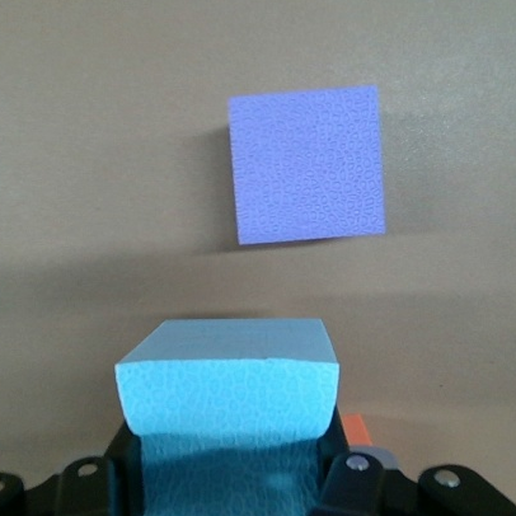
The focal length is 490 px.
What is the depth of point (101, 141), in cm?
24.9
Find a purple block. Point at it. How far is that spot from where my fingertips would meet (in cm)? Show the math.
Where the fingertips would meet: pixel (236, 427), depth ~ 16.4 cm
Purple block: pixel (306, 148), depth ~ 18.8 cm
Forward = object depth - fingertip depth = 18.8 - 16.4 = 2.4 cm
Right of the fingertips ~ 2.5 cm
Down from the fingertips ~ -9.8 cm
Straight-line distance = sqrt(forward**2 + right**2 + down**2) = sqrt(2.4**2 + 2.5**2 + (-9.8)**2) = 10.4 cm
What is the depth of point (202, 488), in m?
0.133
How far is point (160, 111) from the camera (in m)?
0.247
